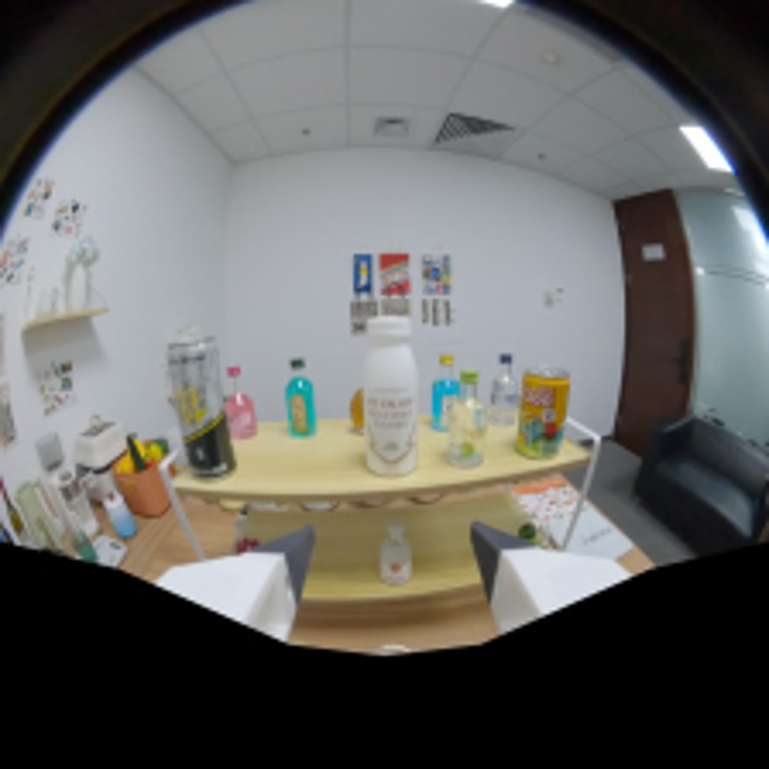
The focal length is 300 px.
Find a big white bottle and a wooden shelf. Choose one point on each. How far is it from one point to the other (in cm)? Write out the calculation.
Big white bottle: pixel (389, 406), depth ≈ 26.4 cm
Wooden shelf: pixel (327, 478), depth ≈ 28.2 cm
Offset across the image ≈ 9.4 cm
Depth offset = 28.2 − 26.4 = 1.8 cm
Total distance = √(offset across the image² + depth offset²) = √(9.4² + 1.8²) = 9.6 cm
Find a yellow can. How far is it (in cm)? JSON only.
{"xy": [544, 413], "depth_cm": 27.7}
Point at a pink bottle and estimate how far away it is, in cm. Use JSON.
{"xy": [242, 410], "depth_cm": 36.7}
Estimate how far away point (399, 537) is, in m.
0.318
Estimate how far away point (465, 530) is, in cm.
42.0
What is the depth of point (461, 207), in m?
1.890
